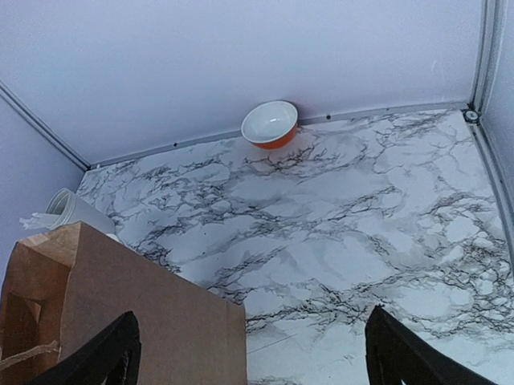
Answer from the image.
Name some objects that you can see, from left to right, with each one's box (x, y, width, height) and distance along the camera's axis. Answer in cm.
1. brown cardboard box: [0, 223, 247, 162]; 24.4 cm
2. white cup: [46, 188, 69, 45]; 51.7 cm
3. orange and white bowl: [241, 101, 57, 48]; 57.3 cm

